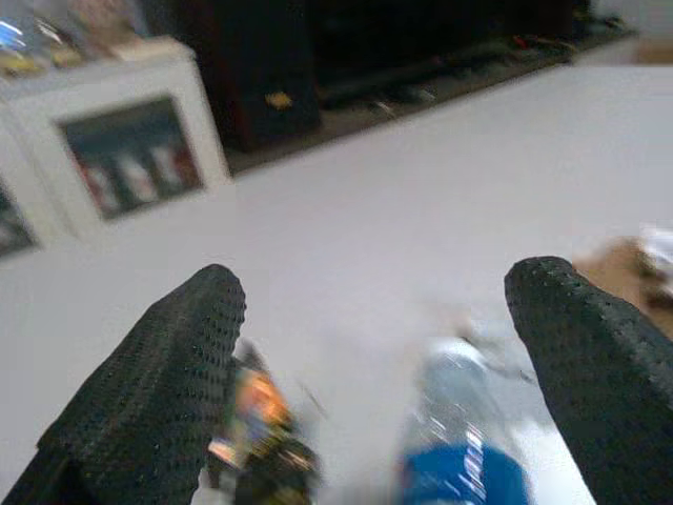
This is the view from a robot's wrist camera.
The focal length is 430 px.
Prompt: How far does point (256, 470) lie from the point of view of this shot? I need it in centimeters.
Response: Somewhere near 20.2 cm.

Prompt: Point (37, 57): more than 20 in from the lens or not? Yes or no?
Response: yes

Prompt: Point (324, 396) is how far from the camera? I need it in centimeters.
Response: I'd say 25.9 cm.

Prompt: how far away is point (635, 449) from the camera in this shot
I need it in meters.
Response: I'd say 0.061 m.

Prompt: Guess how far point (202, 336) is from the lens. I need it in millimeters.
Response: I'd estimate 77 mm.

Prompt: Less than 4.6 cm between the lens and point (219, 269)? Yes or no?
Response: no

